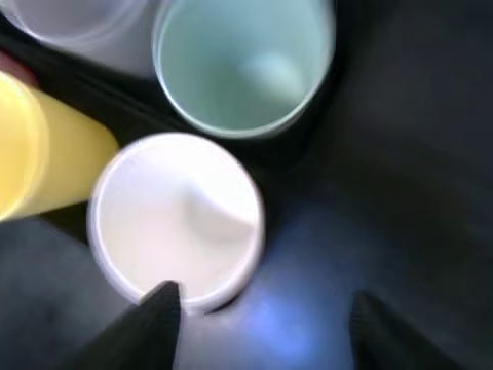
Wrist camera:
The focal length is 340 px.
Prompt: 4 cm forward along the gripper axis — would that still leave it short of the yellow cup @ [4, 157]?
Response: Yes

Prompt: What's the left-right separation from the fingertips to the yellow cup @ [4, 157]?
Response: Approximately 12.6 cm to the left.

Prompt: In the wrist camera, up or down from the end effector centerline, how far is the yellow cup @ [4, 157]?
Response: Roughly 1.2 cm up.

